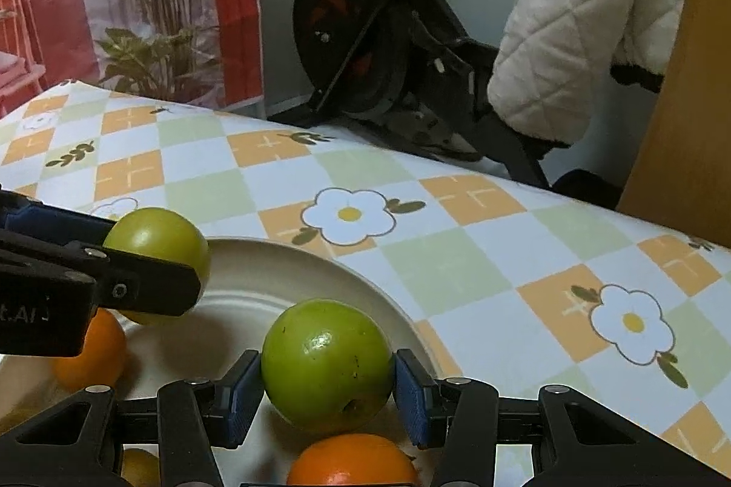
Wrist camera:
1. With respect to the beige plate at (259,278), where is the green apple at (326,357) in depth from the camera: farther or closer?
closer
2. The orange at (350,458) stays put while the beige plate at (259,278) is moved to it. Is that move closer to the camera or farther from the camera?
closer
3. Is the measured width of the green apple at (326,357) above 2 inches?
Nope.
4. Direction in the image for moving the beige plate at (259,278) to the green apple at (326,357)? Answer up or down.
down
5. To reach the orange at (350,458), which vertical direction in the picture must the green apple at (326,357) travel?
down
